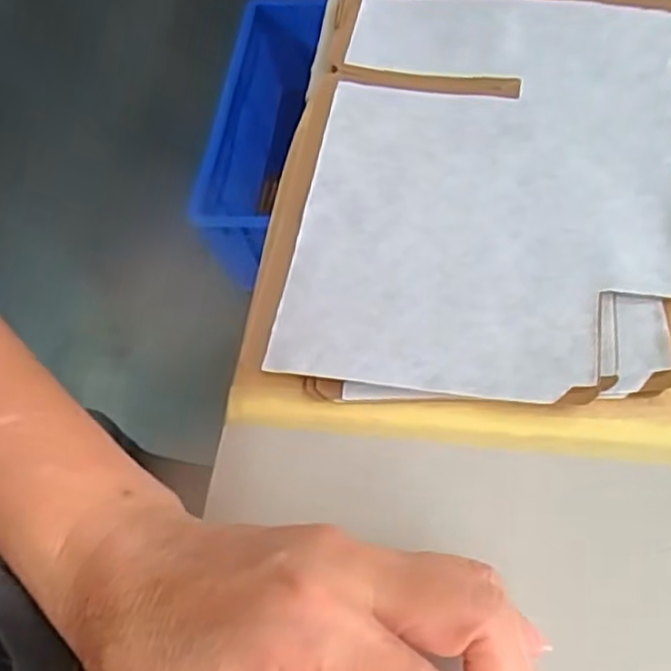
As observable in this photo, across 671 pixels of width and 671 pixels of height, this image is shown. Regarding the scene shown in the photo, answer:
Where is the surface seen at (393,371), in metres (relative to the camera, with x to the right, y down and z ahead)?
(0.023, 0.014, 0.278)

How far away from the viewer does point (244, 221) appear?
3.423ft

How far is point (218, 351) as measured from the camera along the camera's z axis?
2282mm

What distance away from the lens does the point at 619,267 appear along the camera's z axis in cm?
28.6

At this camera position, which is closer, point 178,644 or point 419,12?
point 178,644

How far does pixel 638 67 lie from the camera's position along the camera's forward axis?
1.126 ft

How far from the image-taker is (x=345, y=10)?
39.2 centimetres

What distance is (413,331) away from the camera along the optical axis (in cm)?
28.6

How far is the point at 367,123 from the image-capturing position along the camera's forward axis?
349mm

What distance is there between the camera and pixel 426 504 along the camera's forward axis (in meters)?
0.255

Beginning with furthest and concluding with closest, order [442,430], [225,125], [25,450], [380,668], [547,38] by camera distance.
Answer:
[225,125]
[547,38]
[442,430]
[25,450]
[380,668]

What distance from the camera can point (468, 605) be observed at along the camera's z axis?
18.4 cm

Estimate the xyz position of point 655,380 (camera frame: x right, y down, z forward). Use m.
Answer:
(0.124, 0.017, 0.262)

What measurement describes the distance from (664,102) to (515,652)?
26.8cm

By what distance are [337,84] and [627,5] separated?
161 mm

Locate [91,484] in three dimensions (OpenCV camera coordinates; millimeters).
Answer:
(-76, 47, 233)

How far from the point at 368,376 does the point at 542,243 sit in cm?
9.6

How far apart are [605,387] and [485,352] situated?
48 mm

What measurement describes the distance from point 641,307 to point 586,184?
67 millimetres

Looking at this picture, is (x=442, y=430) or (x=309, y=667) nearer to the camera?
(x=309, y=667)

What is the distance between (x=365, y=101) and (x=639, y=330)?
6.99 inches

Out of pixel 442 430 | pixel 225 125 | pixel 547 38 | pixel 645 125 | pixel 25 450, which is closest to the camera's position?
pixel 25 450

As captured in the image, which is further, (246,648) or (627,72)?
(627,72)
